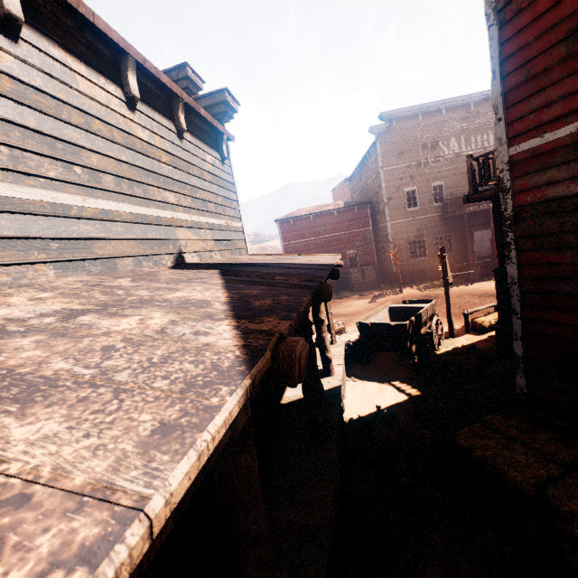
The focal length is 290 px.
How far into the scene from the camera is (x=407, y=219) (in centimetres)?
2219

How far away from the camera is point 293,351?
135cm

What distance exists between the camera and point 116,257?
3379mm

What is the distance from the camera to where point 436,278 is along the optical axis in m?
22.8

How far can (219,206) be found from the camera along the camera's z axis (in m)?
6.37

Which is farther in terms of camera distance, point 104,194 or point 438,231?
point 438,231

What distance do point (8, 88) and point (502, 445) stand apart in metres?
6.96

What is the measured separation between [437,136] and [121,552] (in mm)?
26431

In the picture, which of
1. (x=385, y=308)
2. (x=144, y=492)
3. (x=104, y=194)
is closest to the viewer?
(x=144, y=492)

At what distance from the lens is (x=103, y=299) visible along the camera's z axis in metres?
2.02

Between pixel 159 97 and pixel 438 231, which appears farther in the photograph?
pixel 438 231

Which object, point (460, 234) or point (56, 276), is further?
point (460, 234)

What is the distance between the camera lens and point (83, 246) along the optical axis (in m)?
2.99

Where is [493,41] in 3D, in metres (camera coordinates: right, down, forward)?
(2.94, -3.55, 4.15)

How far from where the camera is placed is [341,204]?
25.7 metres

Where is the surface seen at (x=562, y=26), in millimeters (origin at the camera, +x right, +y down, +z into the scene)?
(3268, -3138, 3457)

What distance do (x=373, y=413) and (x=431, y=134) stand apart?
2205 cm

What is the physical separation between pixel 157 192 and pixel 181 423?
434cm

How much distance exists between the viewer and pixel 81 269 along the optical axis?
2.93 metres

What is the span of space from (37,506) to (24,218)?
9.52 ft

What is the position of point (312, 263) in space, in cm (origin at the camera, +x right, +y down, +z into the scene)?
(47, -51, 570)

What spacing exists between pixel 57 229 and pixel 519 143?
586 centimetres

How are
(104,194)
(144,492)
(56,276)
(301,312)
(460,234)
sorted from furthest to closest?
(460,234) → (104,194) → (56,276) → (301,312) → (144,492)
